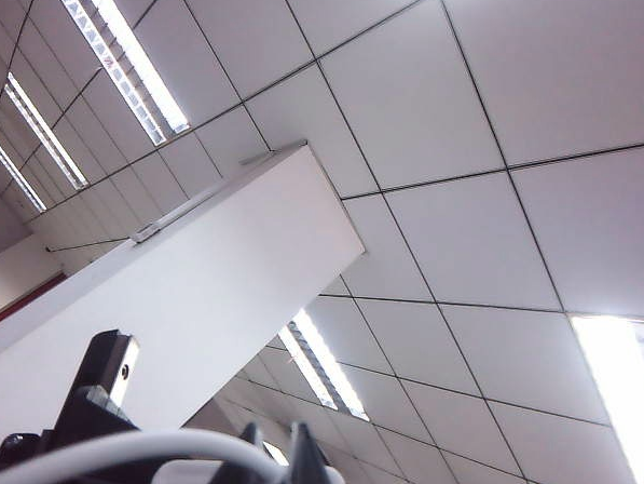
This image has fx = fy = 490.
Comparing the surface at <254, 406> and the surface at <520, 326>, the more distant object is the surface at <254, 406>.
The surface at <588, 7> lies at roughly 1.16 metres from the camera.
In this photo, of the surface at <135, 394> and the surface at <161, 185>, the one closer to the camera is the surface at <135, 394>.
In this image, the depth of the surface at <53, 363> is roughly 1.43 metres.
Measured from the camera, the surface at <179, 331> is 1.67 metres away.
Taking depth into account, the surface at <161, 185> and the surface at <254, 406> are 2.37 metres apart.
